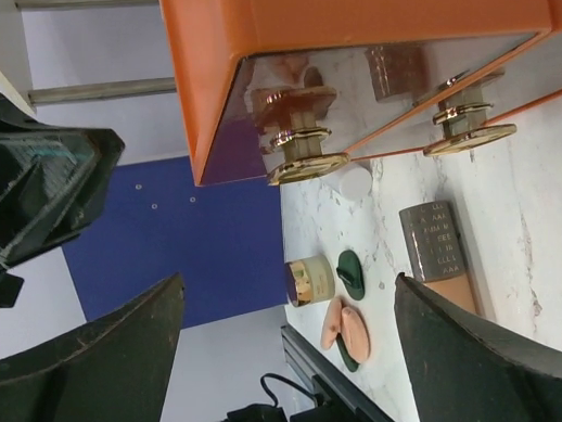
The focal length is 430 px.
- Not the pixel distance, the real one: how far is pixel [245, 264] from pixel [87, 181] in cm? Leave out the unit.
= 45.8
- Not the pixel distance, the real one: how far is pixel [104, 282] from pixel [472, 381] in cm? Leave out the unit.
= 61.0
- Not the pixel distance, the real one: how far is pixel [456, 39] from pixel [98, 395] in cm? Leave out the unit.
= 10.1
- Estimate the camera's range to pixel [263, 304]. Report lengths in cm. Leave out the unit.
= 71.6
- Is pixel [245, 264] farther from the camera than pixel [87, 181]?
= Yes
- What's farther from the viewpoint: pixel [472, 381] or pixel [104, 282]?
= pixel [104, 282]
